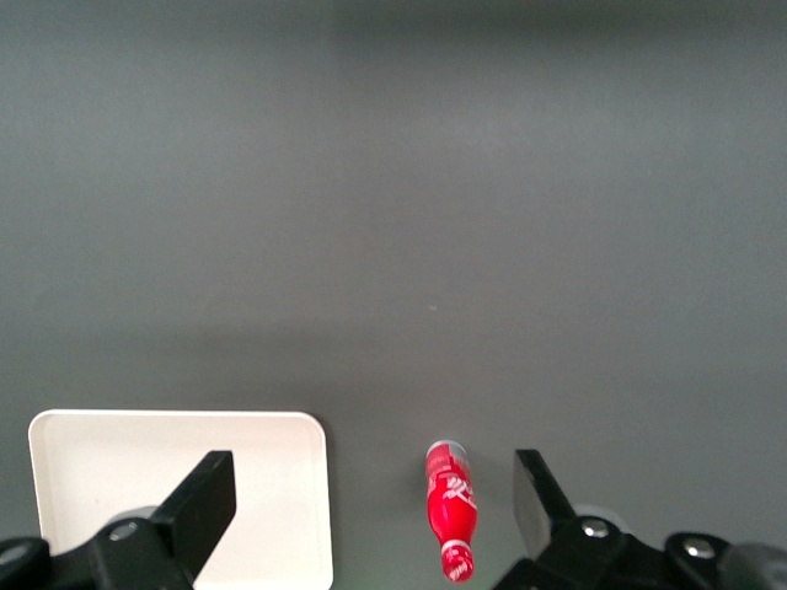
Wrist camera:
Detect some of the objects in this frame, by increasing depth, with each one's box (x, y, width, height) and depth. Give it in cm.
- red bottle: [425, 440, 52, 143]; 47.3 cm
- white tray: [30, 411, 303, 179]; 60.9 cm

